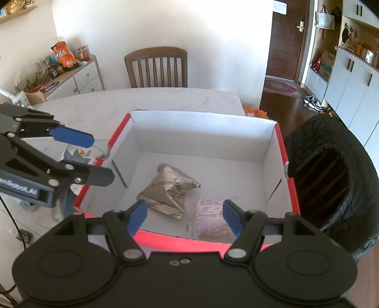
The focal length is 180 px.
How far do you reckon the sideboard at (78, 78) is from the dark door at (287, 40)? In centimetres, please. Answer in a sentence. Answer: They're about 281.4 cm apart.
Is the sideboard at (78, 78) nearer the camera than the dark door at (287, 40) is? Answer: yes
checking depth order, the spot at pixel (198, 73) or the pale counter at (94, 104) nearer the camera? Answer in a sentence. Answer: It looks like the pale counter at (94, 104) is nearer.
